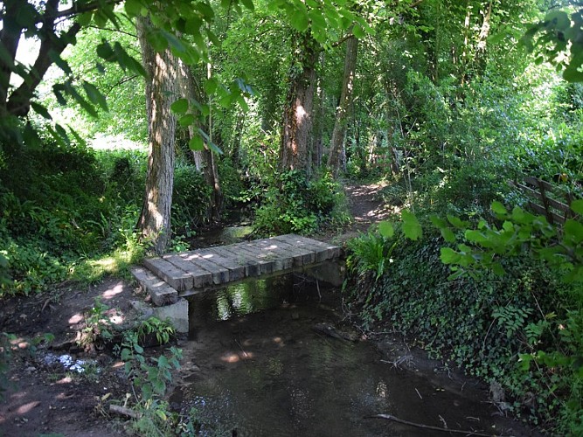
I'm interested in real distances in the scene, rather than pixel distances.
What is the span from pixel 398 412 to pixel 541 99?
7.74m

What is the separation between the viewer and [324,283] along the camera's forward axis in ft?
28.8

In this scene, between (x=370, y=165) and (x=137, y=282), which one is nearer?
(x=137, y=282)

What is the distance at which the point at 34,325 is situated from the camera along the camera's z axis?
612cm

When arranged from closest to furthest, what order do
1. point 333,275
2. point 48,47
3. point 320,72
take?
1. point 48,47
2. point 333,275
3. point 320,72

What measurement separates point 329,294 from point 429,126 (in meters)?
3.38

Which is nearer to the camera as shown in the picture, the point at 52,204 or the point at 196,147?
the point at 196,147

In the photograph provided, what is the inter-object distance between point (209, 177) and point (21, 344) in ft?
28.5

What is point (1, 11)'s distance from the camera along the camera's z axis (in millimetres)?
1710

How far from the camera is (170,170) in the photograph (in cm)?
844

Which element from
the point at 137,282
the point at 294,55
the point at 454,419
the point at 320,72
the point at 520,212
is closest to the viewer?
the point at 520,212

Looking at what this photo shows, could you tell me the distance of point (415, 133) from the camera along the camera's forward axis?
26.1 feet

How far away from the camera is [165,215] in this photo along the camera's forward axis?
333 inches

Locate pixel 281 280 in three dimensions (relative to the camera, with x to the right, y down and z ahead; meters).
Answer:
(-0.21, 1.27, 9.49)

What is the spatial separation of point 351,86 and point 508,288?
730 centimetres

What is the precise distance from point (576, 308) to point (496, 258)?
1035 millimetres

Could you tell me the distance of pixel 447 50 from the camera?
10438 millimetres

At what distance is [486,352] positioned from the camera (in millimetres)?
5668

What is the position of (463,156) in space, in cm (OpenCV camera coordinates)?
(267, -97, 724)

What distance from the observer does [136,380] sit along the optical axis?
4.40 m

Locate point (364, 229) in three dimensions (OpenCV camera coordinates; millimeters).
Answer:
(1485, 224, 9547)

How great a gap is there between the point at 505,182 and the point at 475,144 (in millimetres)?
822
